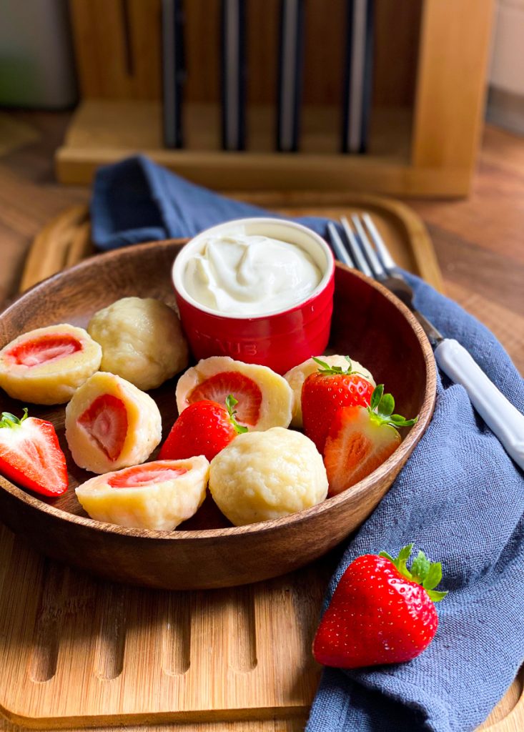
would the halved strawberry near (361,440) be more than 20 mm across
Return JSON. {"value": true}
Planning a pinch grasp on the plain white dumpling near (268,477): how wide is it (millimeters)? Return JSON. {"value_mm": 52}
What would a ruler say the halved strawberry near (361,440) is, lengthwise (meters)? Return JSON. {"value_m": 0.05}
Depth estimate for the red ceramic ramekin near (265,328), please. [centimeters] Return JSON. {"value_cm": 63}
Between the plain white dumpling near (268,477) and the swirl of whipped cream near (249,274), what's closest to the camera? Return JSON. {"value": "plain white dumpling"}
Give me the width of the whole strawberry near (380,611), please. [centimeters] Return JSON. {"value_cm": 5}
